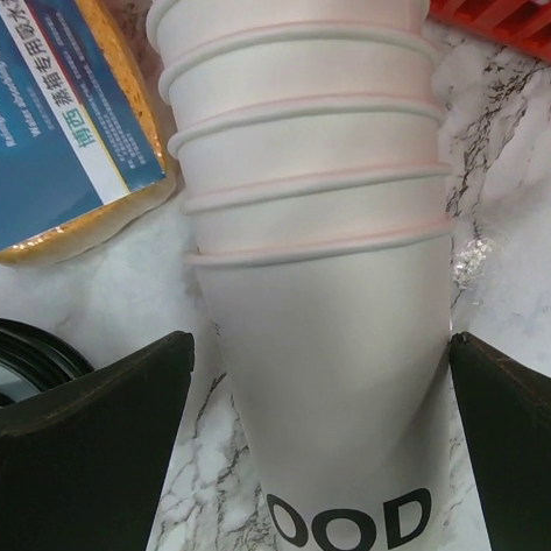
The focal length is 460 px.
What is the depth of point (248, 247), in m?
0.118
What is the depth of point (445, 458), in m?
0.152
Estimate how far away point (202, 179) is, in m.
0.123
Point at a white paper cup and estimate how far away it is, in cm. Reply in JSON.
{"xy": [294, 61], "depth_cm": 10.8}
